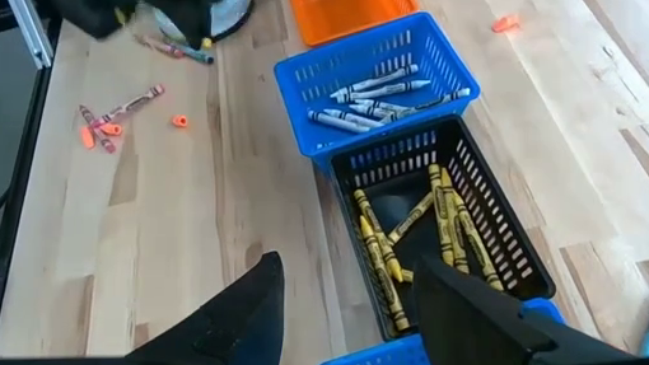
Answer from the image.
The surface at (x=129, y=174) lies at a distance from the surface at (x=181, y=103) of about 10.0 cm.
The surface at (x=181, y=103) is more remote from the camera than the surface at (x=238, y=355) by 40.7 cm.
Judging by eye, the surface at (x=448, y=324) is 8.3 cm from the camera.
The distance from the camera to the surface at (x=96, y=23) is 29.4 cm.
Between the surface at (x=370, y=338) and the surface at (x=129, y=174), the one lying at greater depth is the surface at (x=129, y=174).
Judging by eye, the surface at (x=225, y=143) is 42.9 cm from the camera.
The real-world distance between the surface at (x=238, y=355) and the surface at (x=448, y=324) is approximately 4.4 cm.
